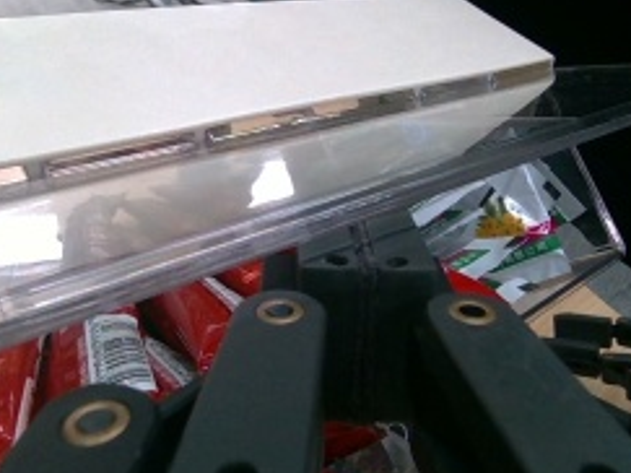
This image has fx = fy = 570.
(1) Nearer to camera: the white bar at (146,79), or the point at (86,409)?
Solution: The point at (86,409), I think.
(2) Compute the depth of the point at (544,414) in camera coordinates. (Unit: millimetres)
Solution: Close to 58 millimetres.
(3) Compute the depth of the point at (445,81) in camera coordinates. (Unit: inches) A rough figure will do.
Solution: That's 9 inches.
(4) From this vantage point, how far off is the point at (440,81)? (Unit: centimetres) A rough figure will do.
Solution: Estimated at 21 centimetres.
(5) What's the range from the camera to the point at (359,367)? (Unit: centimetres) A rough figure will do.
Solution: About 9 centimetres from the camera.
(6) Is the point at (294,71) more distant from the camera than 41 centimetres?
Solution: no
